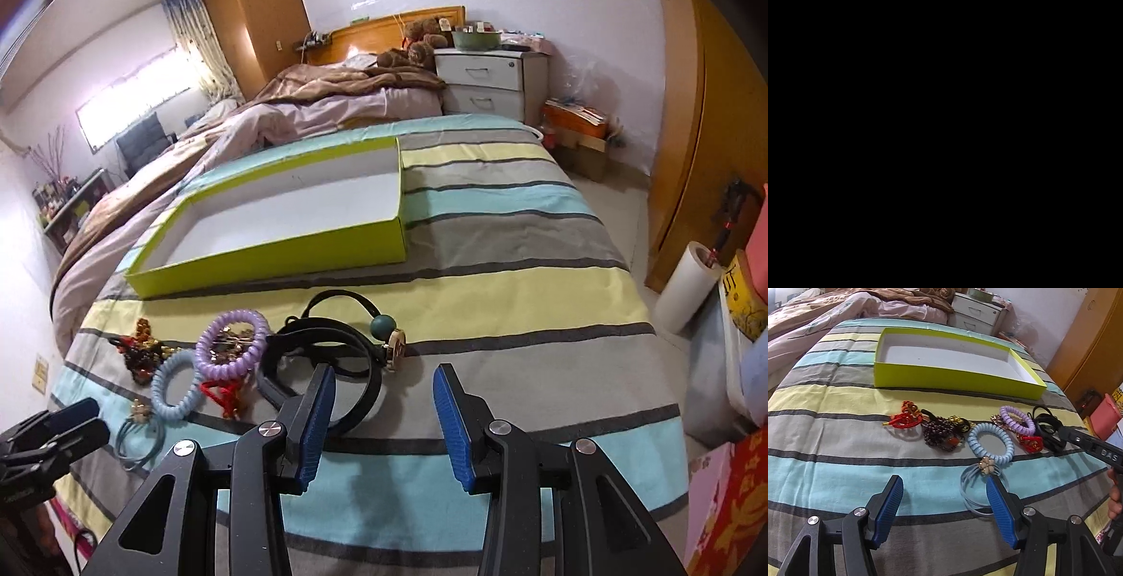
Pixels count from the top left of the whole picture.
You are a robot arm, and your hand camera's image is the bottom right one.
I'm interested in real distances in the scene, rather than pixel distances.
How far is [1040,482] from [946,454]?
11.3 cm

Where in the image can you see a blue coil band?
(991, 442)

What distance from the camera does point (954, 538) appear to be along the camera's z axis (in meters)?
0.111

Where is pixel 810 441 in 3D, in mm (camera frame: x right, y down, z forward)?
(-130, 9, 125)

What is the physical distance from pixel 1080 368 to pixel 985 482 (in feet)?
3.377

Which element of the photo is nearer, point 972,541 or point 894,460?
point 972,541

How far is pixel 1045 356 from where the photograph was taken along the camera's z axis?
1.410 meters

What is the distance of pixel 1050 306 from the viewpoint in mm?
1052

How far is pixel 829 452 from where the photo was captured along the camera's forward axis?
0.415 feet

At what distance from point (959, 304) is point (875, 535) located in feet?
4.841

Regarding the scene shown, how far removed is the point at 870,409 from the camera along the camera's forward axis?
0.558 feet

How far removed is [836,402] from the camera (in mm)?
161

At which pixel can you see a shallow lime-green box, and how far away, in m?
[948, 376], 0.203 m

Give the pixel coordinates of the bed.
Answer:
(810, 434)

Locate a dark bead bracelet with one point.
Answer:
[939, 434]

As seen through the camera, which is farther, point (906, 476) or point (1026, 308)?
point (1026, 308)

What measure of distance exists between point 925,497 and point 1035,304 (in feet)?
6.050

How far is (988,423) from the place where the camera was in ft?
0.637

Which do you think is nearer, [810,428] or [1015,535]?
[1015,535]

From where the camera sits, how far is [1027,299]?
111.2 cm

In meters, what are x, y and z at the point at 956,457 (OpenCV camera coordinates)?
(0.011, 0.025, 0.162)

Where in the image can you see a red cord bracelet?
[904, 421]
